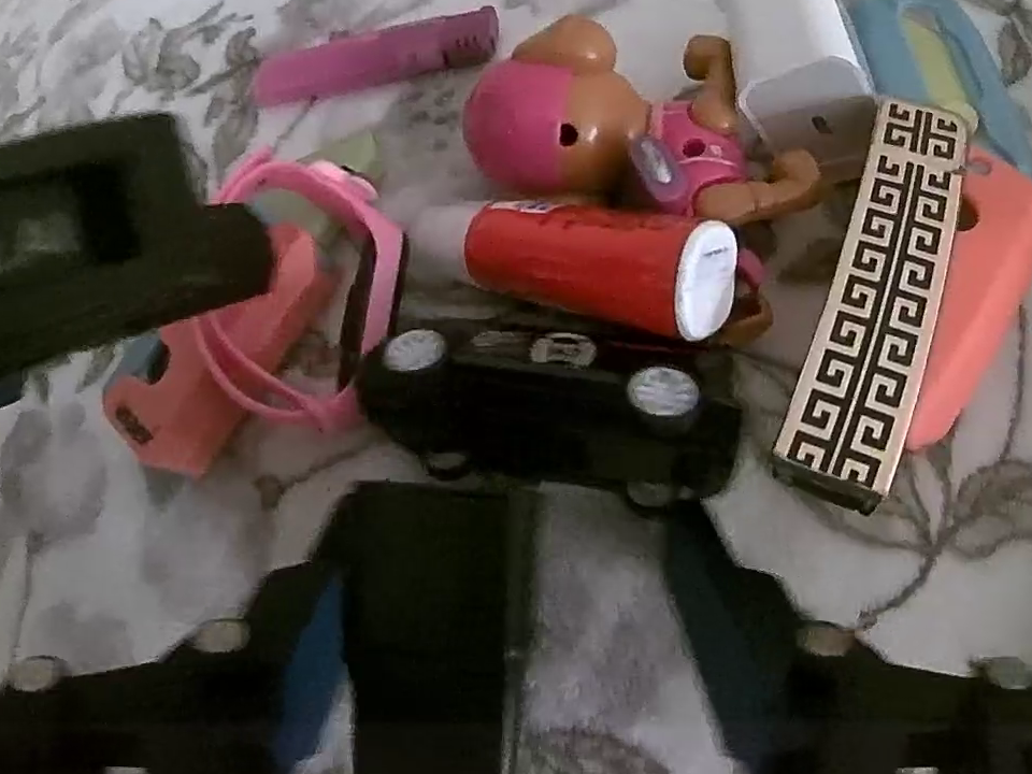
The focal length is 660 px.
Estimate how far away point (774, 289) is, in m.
0.139
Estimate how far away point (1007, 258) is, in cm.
10.7
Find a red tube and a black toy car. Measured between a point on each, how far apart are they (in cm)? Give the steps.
Red tube: pixel (589, 257), depth ≈ 11.5 cm
Black toy car: pixel (557, 419), depth ≈ 10.7 cm
Offset in the image plane ≈ 2.8 cm
Depth offset = 11.5 − 10.7 = 0.8 cm
Straight-line distance = √(offset in the image plane² + depth offset²) = √(2.8² + 0.8²) = 2.9 cm
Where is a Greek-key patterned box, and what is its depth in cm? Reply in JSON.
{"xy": [879, 311], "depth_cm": 9.8}
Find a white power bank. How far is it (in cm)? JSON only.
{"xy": [793, 31], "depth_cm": 11.5}
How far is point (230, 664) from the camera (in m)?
0.071
